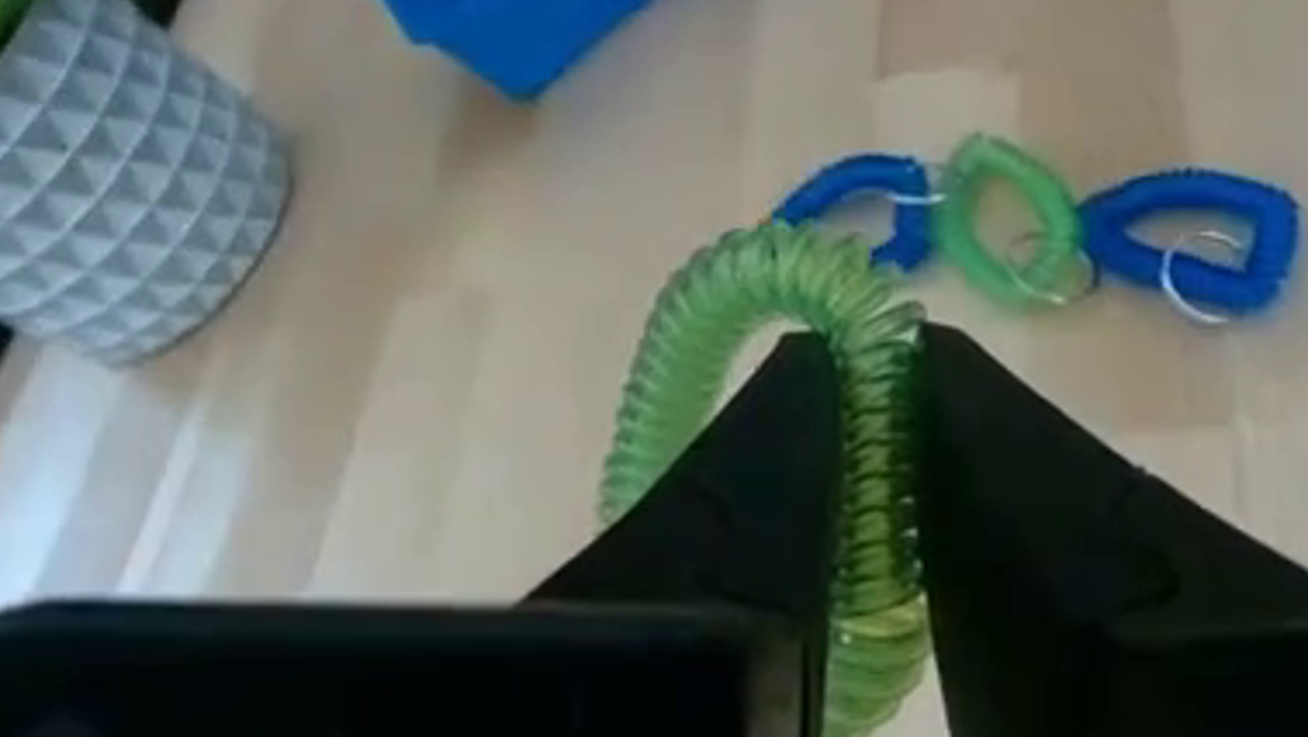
1. Does dragging the blue keychain near (1233, 288) leftward take it away from the middle of the image?
no
2. Seen through the back of a slide of this image, which side holds the separate green keychain near (1032, 281), left or right?
left
3. Poking the blue keychain near (1233, 288) so it drifts away from the separate green keychain near (1032, 281): left or right side, as the camera sees it?
left
